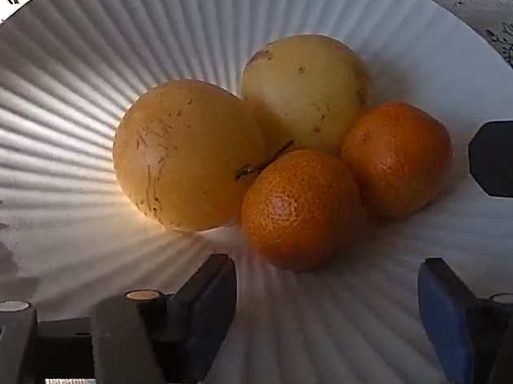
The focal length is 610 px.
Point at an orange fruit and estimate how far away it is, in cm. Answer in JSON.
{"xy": [396, 152], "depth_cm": 18.2}
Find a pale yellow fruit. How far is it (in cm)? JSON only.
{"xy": [190, 145], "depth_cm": 17.2}
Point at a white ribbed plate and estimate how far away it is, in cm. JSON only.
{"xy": [334, 343], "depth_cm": 15.1}
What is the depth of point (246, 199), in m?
0.173
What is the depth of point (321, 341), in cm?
15.2
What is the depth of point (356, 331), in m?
0.156
